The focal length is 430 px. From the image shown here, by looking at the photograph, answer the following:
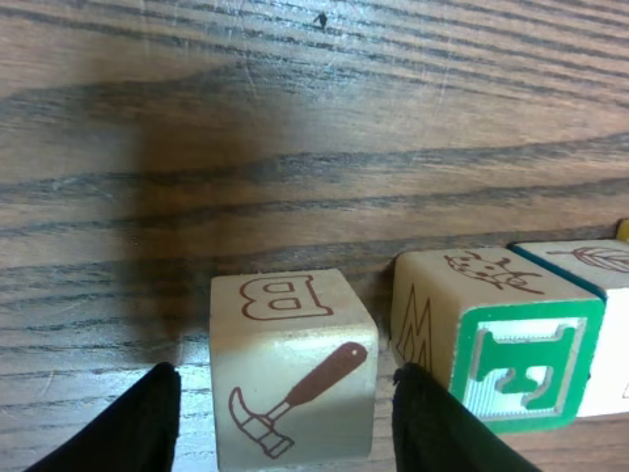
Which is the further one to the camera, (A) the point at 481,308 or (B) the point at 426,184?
(B) the point at 426,184

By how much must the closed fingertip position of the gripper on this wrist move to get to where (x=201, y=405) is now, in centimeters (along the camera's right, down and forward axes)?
(-2.1, 1.0, 1.4)

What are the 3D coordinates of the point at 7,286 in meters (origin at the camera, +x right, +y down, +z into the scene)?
(-0.069, 0.011, 0.090)

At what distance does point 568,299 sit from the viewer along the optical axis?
8.4 centimetres

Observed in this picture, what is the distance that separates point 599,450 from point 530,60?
12.6 cm

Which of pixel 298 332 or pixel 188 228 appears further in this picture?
pixel 188 228

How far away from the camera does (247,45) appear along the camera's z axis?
3.43 inches

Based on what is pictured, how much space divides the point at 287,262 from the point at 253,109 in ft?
0.119

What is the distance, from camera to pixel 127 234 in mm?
93

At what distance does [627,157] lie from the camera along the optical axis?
0.114 metres

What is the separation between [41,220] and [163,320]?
0.116 ft

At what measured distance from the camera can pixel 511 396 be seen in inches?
3.45

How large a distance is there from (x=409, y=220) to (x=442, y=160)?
0.64 inches

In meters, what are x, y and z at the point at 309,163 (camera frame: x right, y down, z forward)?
(-0.001, -0.016, 0.097)

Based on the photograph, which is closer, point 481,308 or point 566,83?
point 481,308

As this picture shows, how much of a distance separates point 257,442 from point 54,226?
6.3cm

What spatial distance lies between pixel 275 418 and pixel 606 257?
0.084 metres

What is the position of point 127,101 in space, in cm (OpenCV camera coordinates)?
(-3.9, -2.8, 8.5)

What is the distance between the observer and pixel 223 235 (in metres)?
0.098

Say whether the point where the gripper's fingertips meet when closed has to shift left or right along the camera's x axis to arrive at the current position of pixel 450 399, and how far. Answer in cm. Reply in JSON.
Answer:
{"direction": "right", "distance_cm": 3.2}

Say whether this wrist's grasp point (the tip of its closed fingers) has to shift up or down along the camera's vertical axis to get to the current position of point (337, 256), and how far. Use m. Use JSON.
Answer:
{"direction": "up", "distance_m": 0.029}

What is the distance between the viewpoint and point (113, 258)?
94 mm

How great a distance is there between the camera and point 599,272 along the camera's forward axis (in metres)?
0.094

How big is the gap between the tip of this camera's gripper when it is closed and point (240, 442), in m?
0.019

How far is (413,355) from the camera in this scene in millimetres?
99
